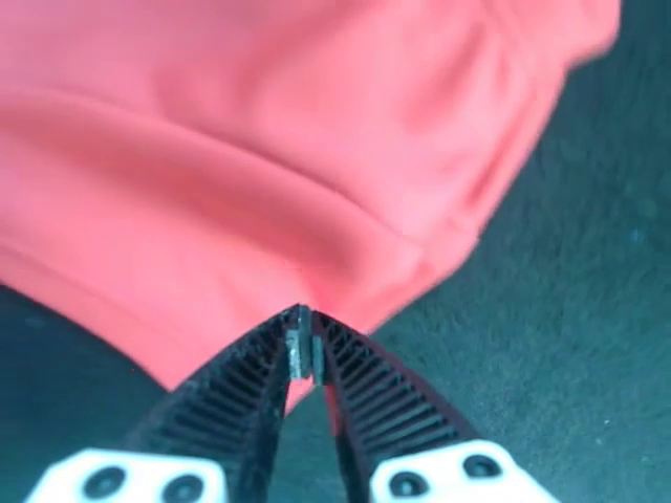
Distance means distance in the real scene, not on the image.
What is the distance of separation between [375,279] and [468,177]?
43 millimetres

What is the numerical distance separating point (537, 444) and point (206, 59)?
17.4cm

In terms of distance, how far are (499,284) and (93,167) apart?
0.135 m

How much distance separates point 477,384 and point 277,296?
0.078 m

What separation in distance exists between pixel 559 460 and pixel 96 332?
0.567 ft

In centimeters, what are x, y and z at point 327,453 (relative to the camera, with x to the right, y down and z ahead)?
(-0.7, 7.5, 17.6)

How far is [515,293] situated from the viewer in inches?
6.37

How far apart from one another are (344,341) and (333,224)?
0.145ft

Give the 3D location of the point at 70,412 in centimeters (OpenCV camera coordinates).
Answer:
(-9.7, 5.7, 16.8)

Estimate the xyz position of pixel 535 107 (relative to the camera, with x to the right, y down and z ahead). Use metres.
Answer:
(0.058, -0.044, 0.145)

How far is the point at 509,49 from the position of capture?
0.137 m

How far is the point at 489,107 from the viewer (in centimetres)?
14.0

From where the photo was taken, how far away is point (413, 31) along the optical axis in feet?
0.441

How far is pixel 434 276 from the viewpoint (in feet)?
0.515

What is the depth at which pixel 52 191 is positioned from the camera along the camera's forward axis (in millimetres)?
145

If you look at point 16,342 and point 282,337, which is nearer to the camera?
point 282,337

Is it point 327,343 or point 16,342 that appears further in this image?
point 16,342

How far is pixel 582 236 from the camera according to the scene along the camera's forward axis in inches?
6.19

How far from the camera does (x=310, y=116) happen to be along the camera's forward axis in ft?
0.457

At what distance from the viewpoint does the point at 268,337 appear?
115mm
